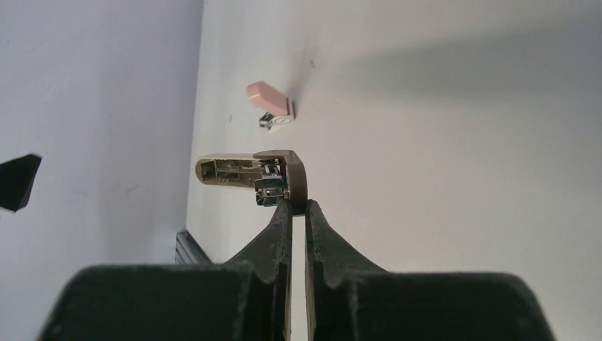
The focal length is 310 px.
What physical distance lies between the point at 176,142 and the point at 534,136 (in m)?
0.741

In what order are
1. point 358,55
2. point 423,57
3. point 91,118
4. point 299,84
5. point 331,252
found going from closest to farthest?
point 331,252
point 423,57
point 358,55
point 299,84
point 91,118

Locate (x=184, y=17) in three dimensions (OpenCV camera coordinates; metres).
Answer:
(-0.281, -0.361, 0.713)

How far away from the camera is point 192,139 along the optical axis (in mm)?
718

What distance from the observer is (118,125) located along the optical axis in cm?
68.1

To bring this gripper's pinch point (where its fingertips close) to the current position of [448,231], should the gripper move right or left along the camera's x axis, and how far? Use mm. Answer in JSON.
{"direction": "right", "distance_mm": 101}

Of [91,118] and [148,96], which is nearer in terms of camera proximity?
[91,118]

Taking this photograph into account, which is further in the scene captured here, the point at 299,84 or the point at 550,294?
the point at 299,84

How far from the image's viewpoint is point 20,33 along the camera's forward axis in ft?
1.859

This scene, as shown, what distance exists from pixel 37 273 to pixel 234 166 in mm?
734

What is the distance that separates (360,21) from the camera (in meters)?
0.281

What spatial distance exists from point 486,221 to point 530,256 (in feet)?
0.094

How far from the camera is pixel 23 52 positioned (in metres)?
0.574

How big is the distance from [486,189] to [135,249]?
0.800 metres

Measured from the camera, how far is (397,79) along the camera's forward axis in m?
0.245

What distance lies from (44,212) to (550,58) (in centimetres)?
84.6

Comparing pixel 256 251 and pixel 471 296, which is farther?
pixel 256 251

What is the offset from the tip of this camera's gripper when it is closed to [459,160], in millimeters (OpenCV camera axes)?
(106, -24, 53)

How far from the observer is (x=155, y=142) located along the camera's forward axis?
2.398ft

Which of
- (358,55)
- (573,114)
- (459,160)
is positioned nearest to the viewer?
(573,114)

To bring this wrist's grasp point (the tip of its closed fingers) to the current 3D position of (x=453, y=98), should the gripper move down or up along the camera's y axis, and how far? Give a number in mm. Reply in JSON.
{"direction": "up", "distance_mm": 66}

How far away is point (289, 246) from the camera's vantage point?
88 millimetres

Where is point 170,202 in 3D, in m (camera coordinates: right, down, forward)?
(-0.341, 0.080, 0.779)

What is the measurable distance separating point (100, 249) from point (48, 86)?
0.372 m

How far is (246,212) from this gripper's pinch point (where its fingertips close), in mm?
335

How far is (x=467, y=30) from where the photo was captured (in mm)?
200

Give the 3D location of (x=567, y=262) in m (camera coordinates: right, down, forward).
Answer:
(0.136, 0.047, 0.155)
